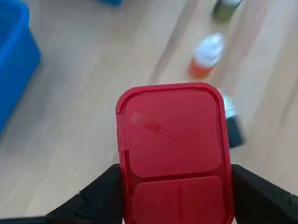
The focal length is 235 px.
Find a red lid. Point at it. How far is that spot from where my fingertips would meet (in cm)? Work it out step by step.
Where the fingertips would meet: pixel (178, 173), depth ≈ 11.0 cm
Red lid: pixel (172, 144), depth ≈ 9.5 cm
Ahead = object depth - fingertip depth = 9.5 - 11.0 = -1.5 cm
Right of the fingertips ≈ -0.4 cm
Down from the fingertips ≈ -1.4 cm
Straight-line distance = sqrt(ahead^2 + right^2 + down^2) = sqrt((-1.5)^2 + (-0.4)^2 + (-1.4)^2) = 2.1 cm
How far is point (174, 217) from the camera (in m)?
0.093
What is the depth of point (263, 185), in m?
0.083
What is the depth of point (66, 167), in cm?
18.9
